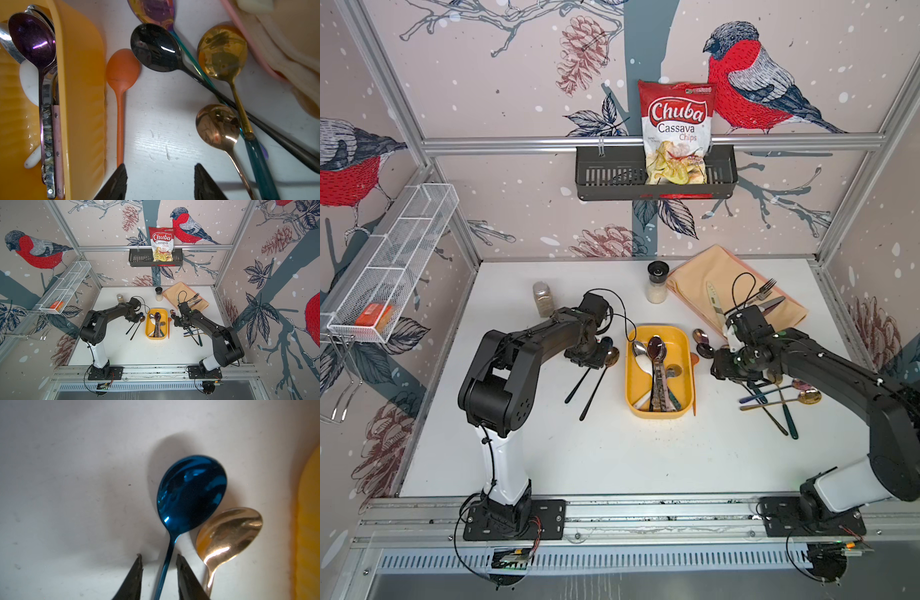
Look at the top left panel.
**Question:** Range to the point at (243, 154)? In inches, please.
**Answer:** Roughly 5.2in from the viewpoint.

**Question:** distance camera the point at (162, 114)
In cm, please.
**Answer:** About 14.7cm.

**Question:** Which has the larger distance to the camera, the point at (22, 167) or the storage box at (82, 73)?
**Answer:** The point at (22, 167) is more distant.

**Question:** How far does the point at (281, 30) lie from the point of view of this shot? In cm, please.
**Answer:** About 10.7cm.

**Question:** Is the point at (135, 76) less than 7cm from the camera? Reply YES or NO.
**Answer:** NO.

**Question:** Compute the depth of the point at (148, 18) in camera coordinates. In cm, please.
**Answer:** 11.8cm.

